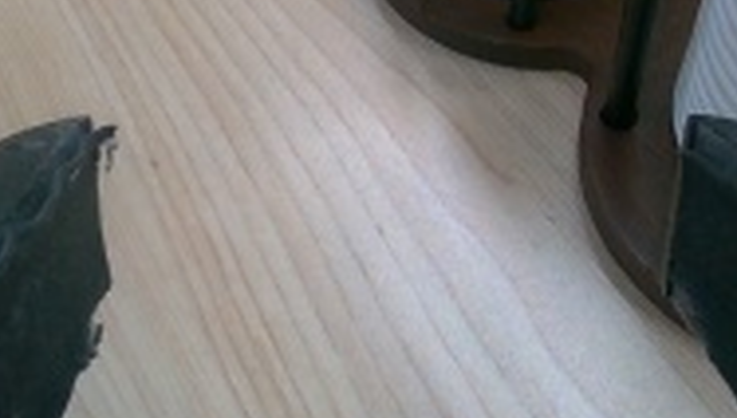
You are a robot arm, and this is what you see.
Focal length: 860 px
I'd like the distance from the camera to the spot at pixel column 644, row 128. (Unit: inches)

8.0 inches.

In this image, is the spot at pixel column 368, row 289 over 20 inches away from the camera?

No.

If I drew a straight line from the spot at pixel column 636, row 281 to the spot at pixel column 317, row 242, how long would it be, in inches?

2.9 inches.

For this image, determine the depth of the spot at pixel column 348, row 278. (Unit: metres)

0.207 metres.

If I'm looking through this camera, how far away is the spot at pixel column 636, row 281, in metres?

0.195 metres.

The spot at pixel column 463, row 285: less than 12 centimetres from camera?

No.

